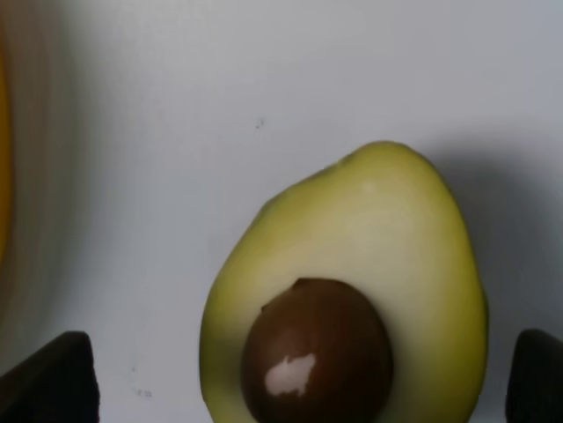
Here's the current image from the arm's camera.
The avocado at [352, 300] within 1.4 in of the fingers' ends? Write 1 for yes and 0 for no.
1

